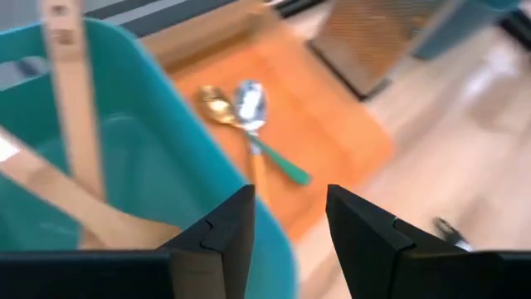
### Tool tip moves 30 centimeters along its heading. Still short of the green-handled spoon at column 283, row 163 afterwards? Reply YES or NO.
NO

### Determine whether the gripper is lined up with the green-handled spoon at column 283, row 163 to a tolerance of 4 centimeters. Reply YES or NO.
NO

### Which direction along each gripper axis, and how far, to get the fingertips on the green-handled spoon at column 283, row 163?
0.8 centimeters right, 6.6 centimeters down, 19.9 centimeters forward

